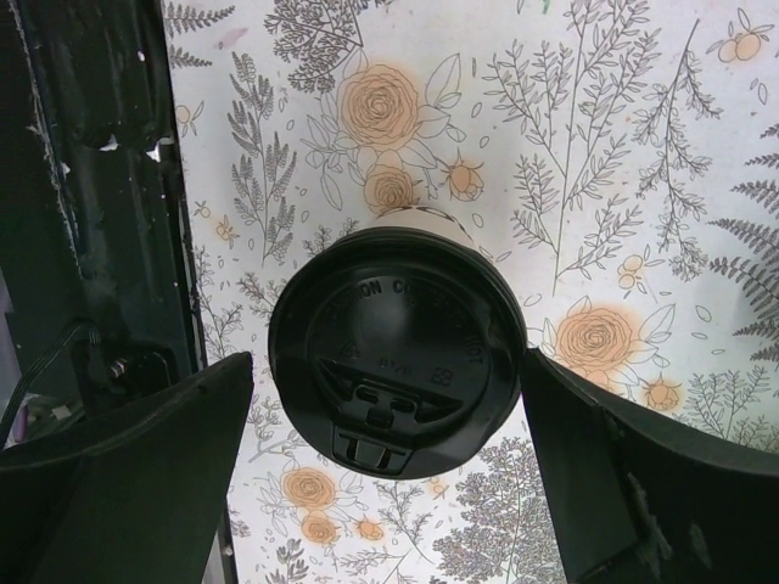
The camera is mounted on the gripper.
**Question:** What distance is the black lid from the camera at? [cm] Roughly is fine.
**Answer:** 15 centimeters.

